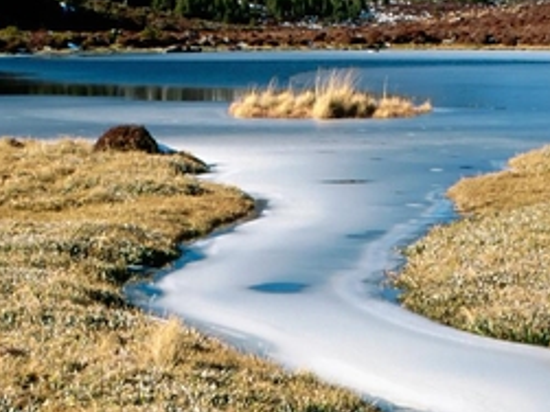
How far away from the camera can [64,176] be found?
32.8 meters

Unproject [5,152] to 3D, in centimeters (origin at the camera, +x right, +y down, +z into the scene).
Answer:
(-802, -161, 3761)

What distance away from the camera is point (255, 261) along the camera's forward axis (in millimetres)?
22003

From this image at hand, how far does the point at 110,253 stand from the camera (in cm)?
2203

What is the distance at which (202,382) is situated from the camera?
43.9 feet

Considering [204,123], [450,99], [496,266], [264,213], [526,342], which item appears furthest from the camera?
[450,99]

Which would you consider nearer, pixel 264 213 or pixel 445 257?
pixel 445 257

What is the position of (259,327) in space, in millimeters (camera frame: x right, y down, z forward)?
(-208, 1663, 17333)

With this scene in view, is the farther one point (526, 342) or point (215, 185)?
point (215, 185)

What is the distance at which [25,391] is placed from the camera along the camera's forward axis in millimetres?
13200

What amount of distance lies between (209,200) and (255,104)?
88.4 ft

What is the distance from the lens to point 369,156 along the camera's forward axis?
38372 mm

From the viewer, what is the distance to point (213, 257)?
74.1ft

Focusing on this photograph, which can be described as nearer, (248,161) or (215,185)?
(215,185)

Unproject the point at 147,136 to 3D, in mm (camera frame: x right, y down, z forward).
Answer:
(-3873, -2110, 38447)

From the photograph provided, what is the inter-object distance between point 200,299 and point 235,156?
19.7 m

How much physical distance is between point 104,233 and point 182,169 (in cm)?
1038

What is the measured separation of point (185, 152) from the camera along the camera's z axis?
126ft

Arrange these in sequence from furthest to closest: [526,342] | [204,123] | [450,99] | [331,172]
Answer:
[450,99] > [204,123] > [331,172] > [526,342]

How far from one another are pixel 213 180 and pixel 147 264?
34.5 ft

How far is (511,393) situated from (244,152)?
26290 millimetres

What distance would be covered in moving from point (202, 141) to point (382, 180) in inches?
473

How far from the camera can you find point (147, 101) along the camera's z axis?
211 feet
